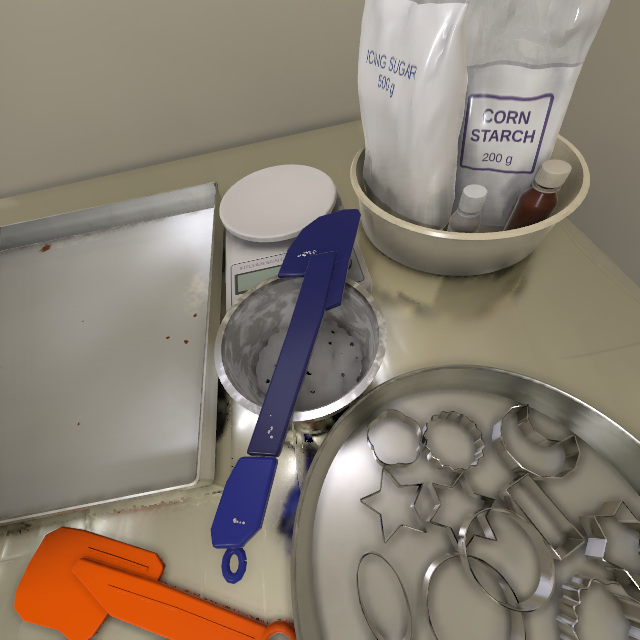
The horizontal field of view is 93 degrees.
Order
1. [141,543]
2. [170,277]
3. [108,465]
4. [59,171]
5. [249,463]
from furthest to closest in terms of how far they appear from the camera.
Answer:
[59,171]
[170,277]
[108,465]
[141,543]
[249,463]

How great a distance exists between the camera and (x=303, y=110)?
1.627 feet

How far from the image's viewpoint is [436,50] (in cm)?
21.5

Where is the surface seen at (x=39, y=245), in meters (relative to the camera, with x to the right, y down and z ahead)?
(-0.390, -0.104, 0.419)

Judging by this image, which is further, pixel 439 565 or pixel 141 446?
pixel 141 446

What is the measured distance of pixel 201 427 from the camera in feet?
0.703

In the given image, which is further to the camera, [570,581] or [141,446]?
[141,446]

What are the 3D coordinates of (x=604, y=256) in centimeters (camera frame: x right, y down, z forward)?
(27.8, -6.2, 29.5)

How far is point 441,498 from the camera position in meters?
0.199

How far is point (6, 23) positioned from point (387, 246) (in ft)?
1.751

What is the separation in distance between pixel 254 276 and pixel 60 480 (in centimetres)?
23.0

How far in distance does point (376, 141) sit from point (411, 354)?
208mm

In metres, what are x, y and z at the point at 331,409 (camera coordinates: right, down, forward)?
(0.007, 0.053, 0.180)

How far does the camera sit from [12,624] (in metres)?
0.193

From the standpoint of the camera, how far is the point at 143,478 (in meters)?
0.231

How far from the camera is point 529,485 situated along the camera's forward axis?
19.2 cm

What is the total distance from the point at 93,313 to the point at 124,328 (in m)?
0.052

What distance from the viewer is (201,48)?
0.413 m

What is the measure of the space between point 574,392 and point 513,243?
0.129 metres

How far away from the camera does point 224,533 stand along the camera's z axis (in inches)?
5.70

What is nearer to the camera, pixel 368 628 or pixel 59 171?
pixel 368 628

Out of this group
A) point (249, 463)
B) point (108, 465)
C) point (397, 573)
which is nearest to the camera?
point (249, 463)

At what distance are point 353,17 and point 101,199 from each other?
1.490 feet
